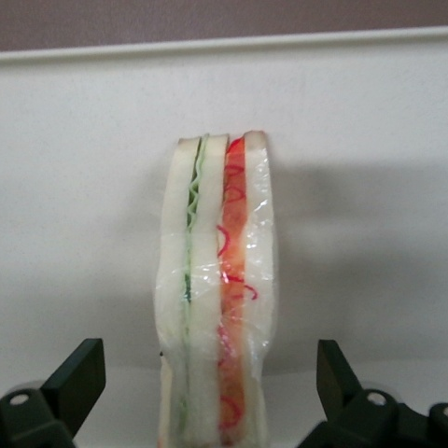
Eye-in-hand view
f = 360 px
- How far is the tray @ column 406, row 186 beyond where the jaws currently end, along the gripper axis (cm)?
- approximately 4.6 cm
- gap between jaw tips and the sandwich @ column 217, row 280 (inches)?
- approximately 1.5 in
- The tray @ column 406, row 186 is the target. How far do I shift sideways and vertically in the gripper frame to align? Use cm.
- right: 10.3 cm, then up: 6.9 cm
